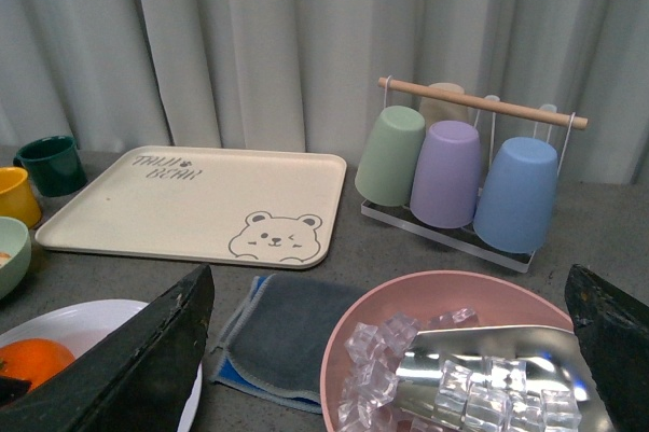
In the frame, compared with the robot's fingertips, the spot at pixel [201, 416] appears lower.
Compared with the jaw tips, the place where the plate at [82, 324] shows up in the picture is lower.
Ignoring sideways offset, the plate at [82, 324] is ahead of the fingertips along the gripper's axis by 8.3 inches.
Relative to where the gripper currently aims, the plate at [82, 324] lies 10.4 inches left and 10.3 inches down.
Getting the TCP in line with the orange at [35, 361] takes 9.9 inches left and 8.7 inches down.
